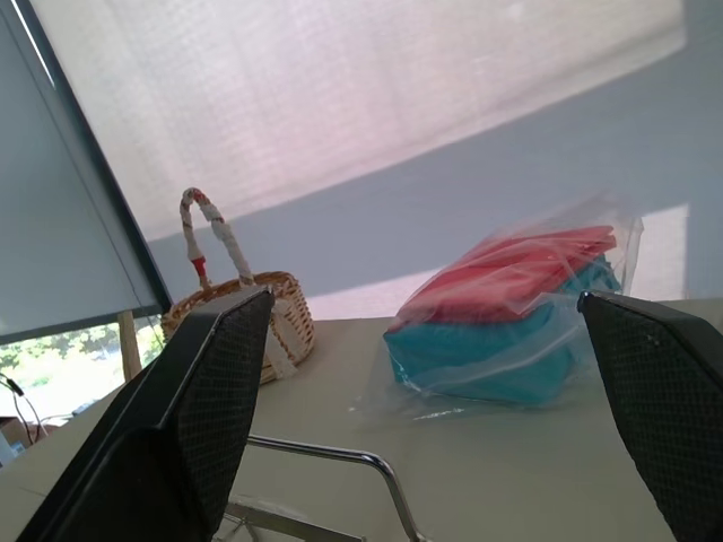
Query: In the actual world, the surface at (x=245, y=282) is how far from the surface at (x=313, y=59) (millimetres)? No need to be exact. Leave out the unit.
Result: 458
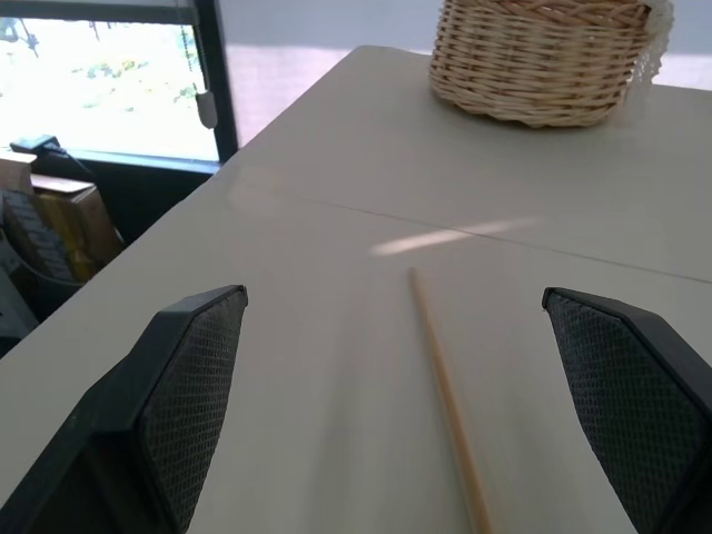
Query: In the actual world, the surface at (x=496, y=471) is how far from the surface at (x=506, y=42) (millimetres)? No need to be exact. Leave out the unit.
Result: 372
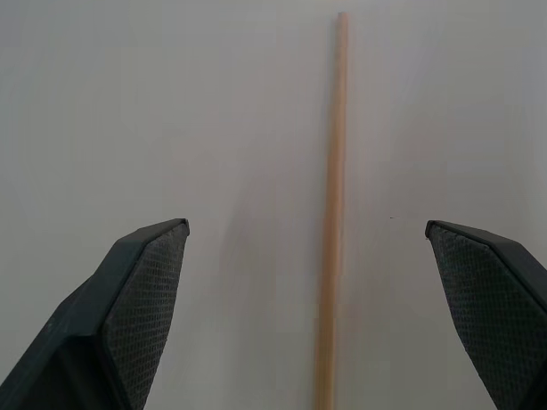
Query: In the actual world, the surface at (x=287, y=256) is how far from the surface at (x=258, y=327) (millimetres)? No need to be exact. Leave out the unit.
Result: 27
